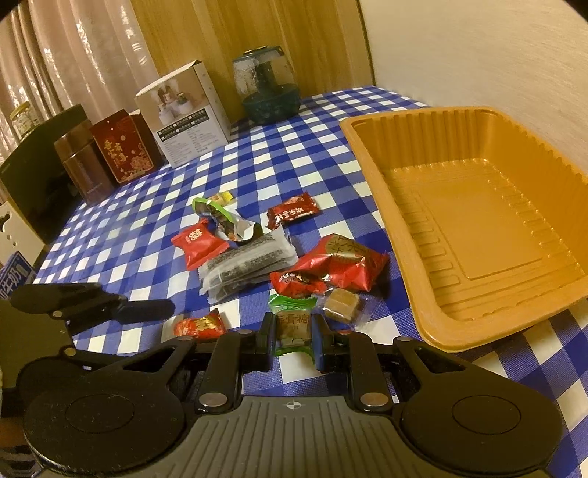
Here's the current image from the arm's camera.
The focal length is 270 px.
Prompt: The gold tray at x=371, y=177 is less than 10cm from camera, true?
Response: no

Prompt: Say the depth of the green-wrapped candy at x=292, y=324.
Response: Looks like 13.9cm.

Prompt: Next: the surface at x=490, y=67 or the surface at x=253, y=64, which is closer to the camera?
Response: The surface at x=490, y=67 is in front.

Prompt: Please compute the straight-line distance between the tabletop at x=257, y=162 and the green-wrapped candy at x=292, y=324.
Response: Somewhere around 33.3cm.

